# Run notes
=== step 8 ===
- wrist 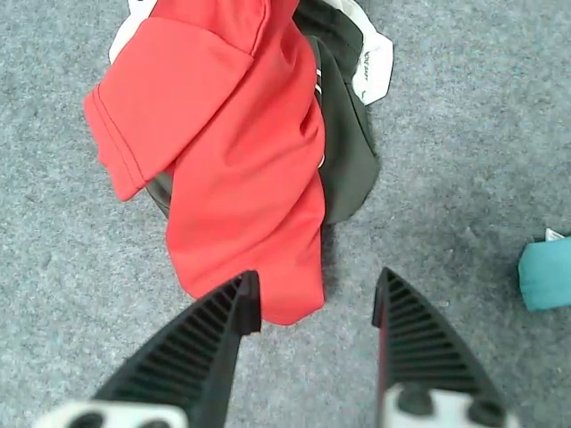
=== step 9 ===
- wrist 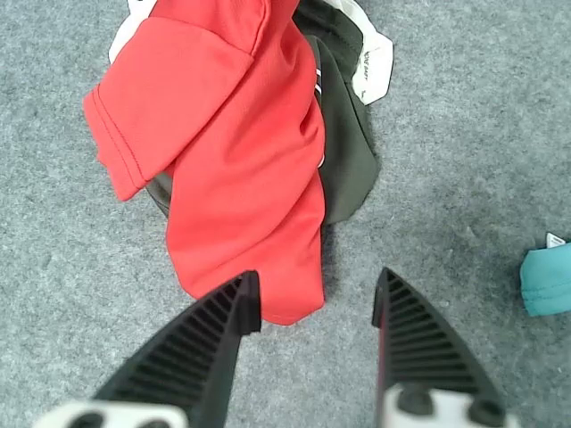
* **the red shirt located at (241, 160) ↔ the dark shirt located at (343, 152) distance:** 0.085 m
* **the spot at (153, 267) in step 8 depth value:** 0.296 m
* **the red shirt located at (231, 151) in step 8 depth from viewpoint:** 0.206 m
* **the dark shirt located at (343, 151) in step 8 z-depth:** 0.267 m
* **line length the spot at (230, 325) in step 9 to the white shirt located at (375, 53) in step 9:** 0.256 m
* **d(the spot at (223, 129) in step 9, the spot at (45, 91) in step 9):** 0.218 m
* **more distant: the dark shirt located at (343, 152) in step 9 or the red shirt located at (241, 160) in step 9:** the dark shirt
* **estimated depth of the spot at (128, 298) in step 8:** 0.294 m
